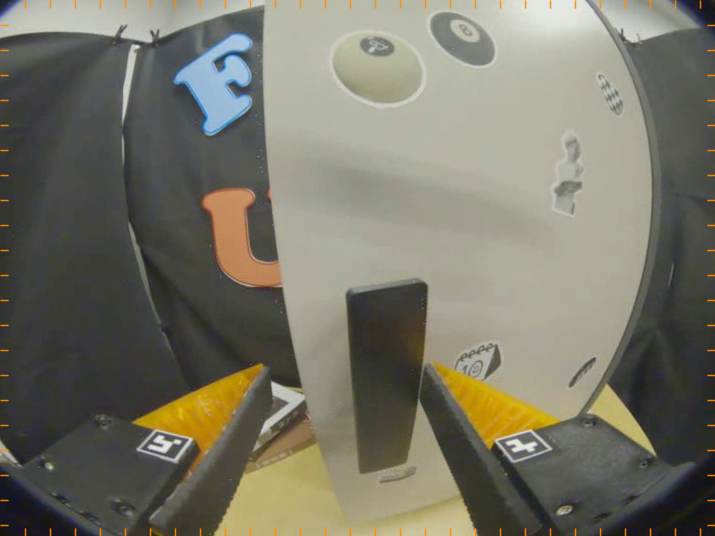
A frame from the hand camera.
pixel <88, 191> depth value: 21.7 in
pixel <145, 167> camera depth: 25.7 in
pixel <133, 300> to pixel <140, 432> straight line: 33.2 in
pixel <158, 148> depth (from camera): 25.4 in
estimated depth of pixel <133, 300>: 27.6 in
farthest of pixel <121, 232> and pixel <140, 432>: pixel <121, 232>
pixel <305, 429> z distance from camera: 22.2 in
